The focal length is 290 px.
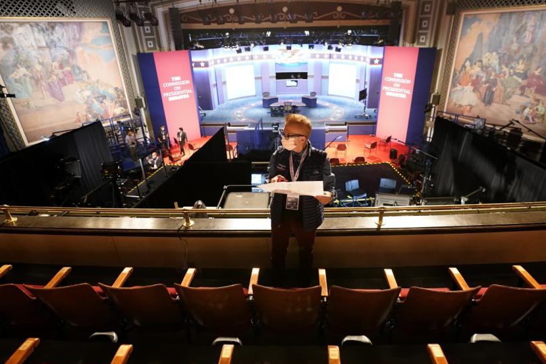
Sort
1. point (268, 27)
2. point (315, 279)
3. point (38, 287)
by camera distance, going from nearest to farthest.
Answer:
point (38, 287) → point (315, 279) → point (268, 27)

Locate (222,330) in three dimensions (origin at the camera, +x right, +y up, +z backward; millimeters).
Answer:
(-387, -1144, -2274)

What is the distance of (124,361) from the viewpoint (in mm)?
1728

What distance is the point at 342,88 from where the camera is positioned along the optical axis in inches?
804

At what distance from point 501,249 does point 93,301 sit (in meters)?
3.74

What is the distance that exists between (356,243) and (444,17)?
11.7 m

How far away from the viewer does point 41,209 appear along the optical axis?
3078 millimetres

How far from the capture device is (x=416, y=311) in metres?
2.07

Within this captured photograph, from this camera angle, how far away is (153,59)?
468 inches

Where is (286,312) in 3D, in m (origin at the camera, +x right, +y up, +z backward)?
(0.10, -0.95, -2.10)

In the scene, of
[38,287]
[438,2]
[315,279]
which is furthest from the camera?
[438,2]

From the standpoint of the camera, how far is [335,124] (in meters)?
13.6

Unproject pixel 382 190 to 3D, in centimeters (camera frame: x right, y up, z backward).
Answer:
(294, -22, -759)

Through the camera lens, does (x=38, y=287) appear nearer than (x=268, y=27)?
Yes

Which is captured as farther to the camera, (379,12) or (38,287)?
(379,12)

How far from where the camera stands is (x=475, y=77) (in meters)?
9.83

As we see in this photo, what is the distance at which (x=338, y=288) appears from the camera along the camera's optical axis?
195 centimetres

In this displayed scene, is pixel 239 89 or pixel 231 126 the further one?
pixel 239 89

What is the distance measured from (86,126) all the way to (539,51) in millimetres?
13303

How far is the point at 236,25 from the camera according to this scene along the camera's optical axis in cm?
1272

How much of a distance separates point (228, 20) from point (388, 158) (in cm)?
868

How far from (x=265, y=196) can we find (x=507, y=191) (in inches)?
190

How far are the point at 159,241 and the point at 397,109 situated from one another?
11923 millimetres
